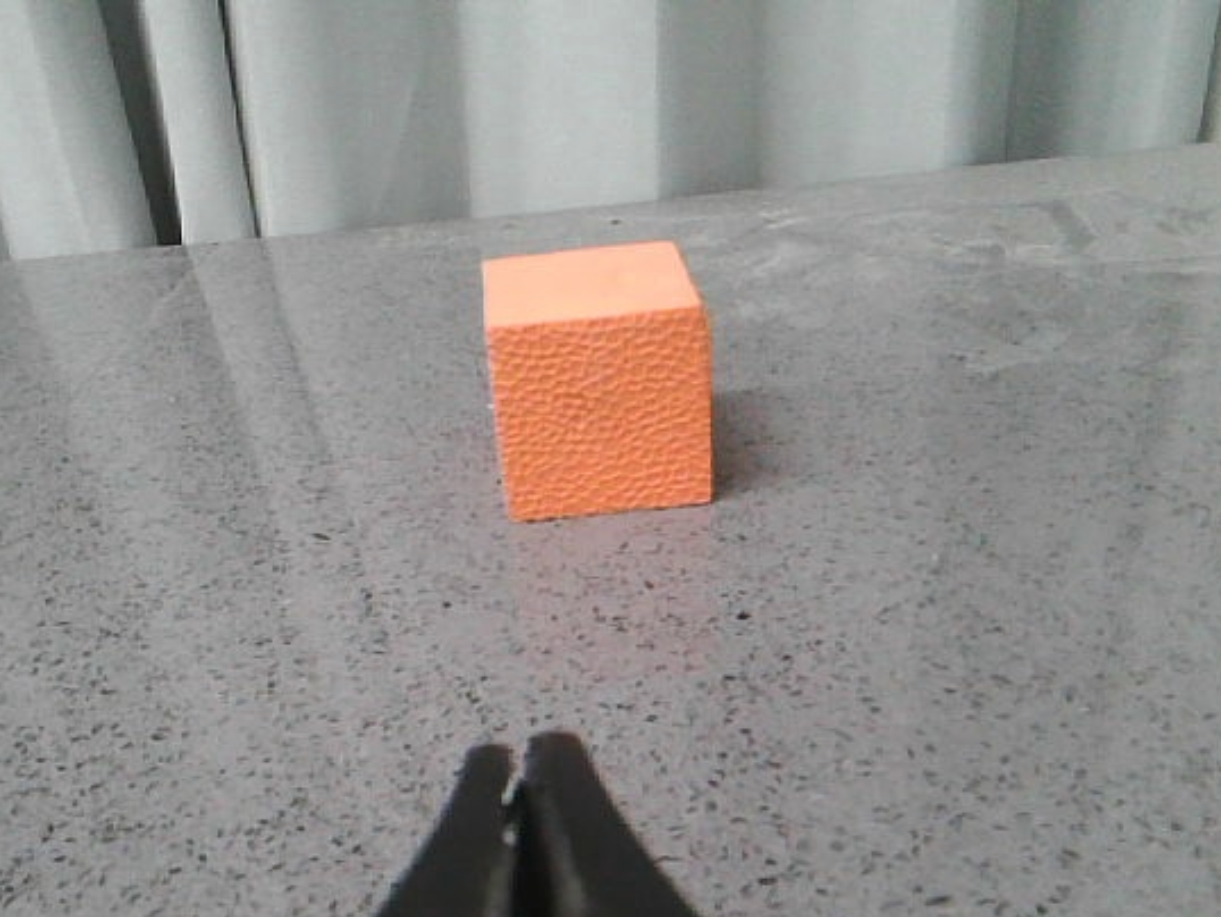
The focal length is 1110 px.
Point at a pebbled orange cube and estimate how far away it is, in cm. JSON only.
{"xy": [598, 377], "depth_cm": 29.9}
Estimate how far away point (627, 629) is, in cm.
27.0
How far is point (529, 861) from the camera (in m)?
0.088
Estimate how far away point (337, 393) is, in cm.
42.4
